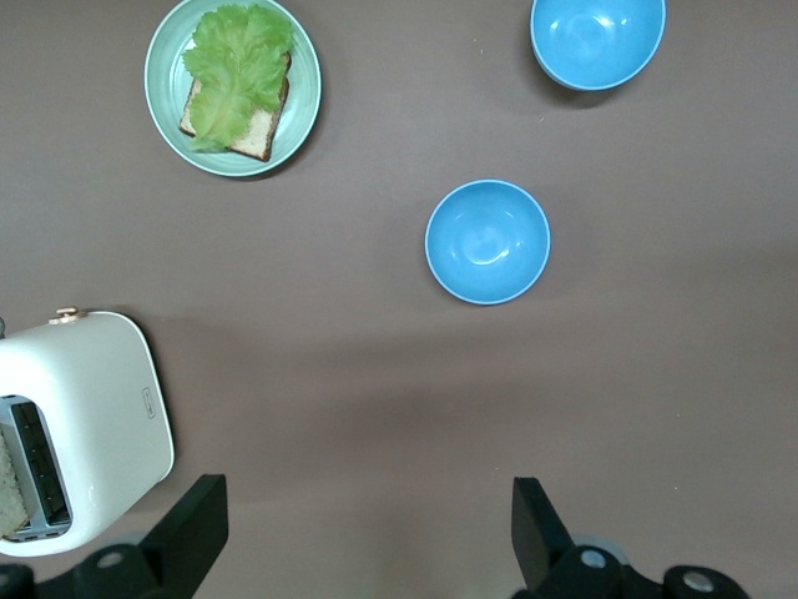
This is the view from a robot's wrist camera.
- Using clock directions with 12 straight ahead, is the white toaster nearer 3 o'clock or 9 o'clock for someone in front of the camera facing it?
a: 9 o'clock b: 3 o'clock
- b
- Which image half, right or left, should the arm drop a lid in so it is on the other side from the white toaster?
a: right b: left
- a
